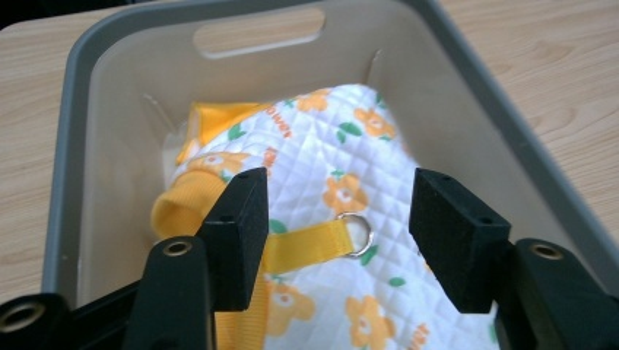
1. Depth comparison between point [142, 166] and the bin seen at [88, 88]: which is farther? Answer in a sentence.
That's point [142, 166].
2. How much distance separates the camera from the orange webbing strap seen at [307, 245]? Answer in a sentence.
The depth is 0.156 meters.
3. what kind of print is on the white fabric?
it has orange flowers with green leaves on it.
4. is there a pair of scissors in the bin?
no, there aren't any scissors
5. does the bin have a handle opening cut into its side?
yes, there's a slot cut into the far side of the bin.
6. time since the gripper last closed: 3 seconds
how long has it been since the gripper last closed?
3 seconds
